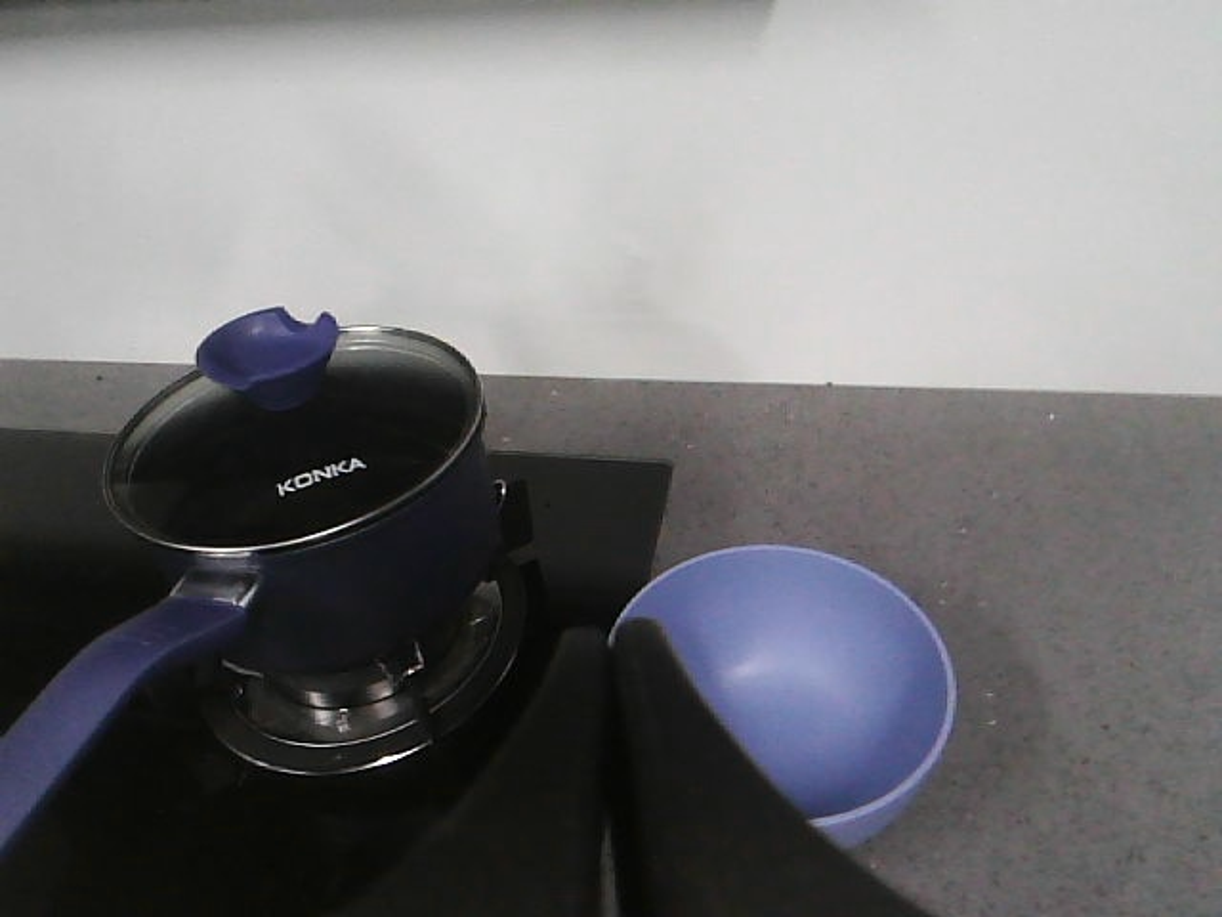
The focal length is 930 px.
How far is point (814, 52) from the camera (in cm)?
55.8
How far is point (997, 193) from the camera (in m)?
0.588
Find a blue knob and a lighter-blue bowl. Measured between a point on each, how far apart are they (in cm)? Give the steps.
Blue knob: pixel (270, 356), depth ≈ 40.7 cm
Lighter-blue bowl: pixel (793, 677), depth ≈ 46.7 cm
Gap across the image ≈ 28.4 cm
Depth gap = 46.7 - 40.7 = 6.0 cm
Distance = sqrt(gap across the image^2 + depth gap^2) = sqrt(28.4^2 + 6.0^2) = 29.0 cm
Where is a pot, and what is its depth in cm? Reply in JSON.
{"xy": [365, 554], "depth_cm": 39.2}
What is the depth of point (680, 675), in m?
0.097
